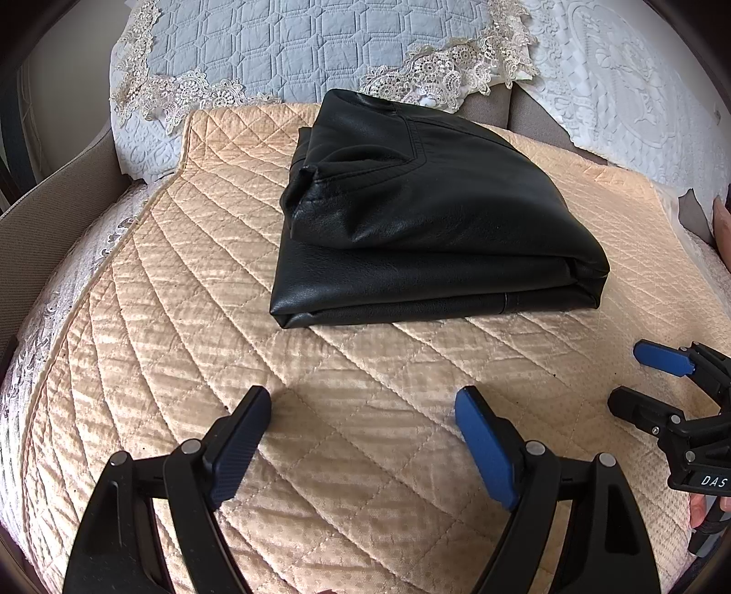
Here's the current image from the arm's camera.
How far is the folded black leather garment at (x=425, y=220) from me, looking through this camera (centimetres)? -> 11.0cm.
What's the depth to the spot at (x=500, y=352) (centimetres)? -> 13.2cm.
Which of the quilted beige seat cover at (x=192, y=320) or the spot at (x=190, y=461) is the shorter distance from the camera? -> The spot at (x=190, y=461).
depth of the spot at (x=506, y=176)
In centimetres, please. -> 15.0cm.
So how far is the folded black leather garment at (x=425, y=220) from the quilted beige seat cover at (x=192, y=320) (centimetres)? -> 13.4cm.
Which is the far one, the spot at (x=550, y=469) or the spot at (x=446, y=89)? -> The spot at (x=446, y=89).
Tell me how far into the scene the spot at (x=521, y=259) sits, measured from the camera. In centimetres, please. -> 12.4cm.
